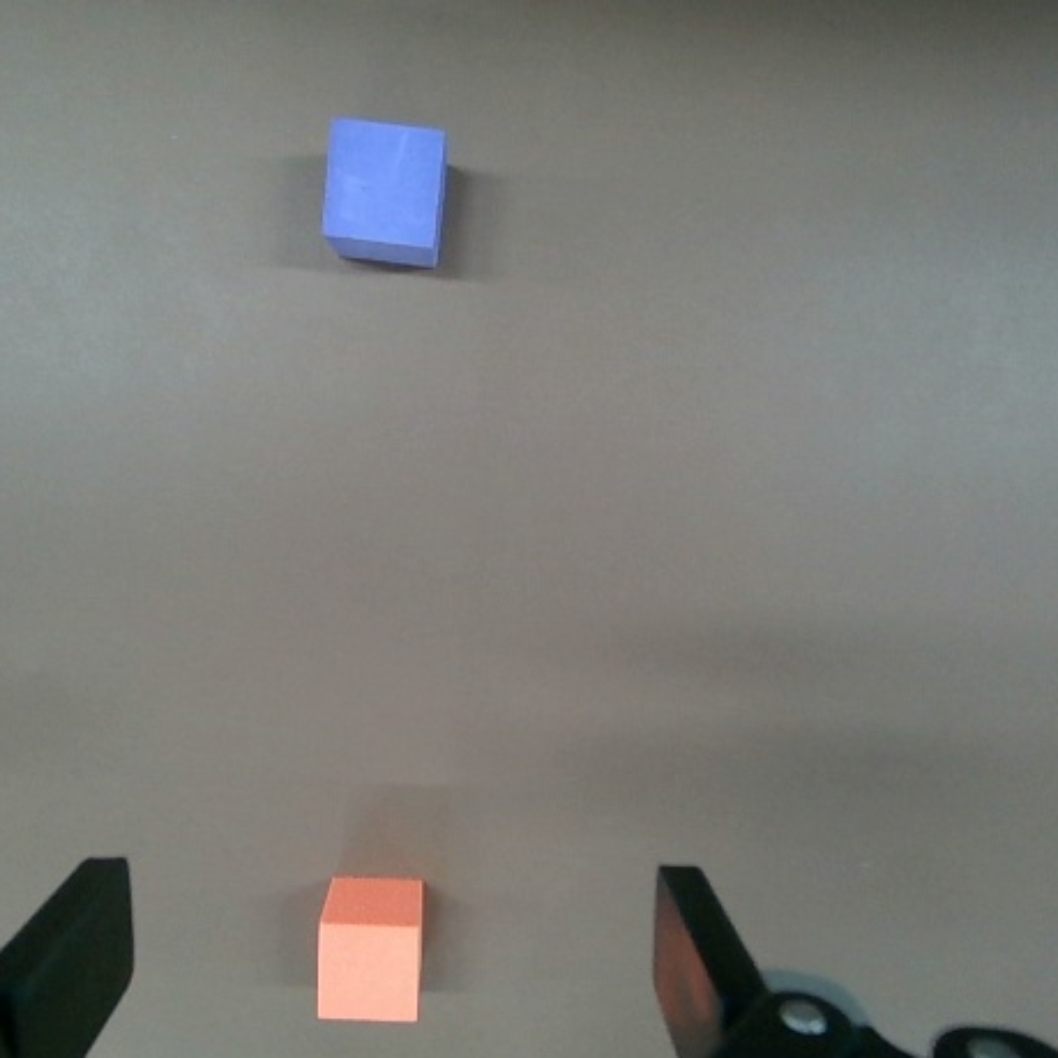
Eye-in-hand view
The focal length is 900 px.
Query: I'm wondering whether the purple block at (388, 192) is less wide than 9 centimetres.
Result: Yes.
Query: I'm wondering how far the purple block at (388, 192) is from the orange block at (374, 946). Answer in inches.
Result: Just about 16.9 inches.
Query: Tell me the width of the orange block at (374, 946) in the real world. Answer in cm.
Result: Probably around 6.4 centimetres.
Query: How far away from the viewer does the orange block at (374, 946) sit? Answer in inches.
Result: It's 21.0 inches away.
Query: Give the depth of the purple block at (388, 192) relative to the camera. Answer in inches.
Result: The camera is 18.2 inches from the purple block at (388, 192).
